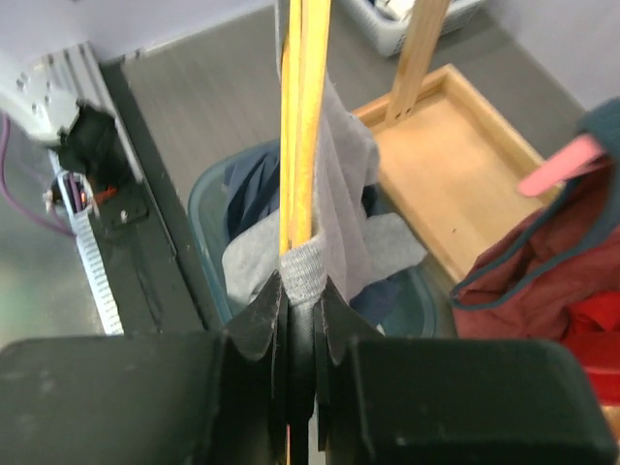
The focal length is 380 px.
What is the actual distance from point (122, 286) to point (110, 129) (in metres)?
0.23

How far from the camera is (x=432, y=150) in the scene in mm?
636

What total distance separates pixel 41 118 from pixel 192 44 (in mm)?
380

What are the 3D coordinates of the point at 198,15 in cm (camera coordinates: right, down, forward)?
(-23.9, -45.4, 79.0)

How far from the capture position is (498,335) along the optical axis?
1.457 ft

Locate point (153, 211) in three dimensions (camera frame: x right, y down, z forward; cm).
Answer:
(-25.2, -3.3, 60.2)

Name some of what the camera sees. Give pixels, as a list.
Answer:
- hanger (304, 116)

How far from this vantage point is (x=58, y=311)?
1.786 ft

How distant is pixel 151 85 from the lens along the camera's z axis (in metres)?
0.70

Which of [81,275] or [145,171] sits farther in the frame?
[145,171]

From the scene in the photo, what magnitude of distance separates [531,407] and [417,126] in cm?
67.6

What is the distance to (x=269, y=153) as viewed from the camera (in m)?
0.52

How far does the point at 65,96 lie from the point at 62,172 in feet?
0.69

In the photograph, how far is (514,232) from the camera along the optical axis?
0.33m

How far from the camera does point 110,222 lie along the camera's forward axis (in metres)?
0.59

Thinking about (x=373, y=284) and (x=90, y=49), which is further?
(x=90, y=49)

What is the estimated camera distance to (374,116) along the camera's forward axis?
0.63 m

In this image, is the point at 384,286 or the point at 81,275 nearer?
the point at 384,286
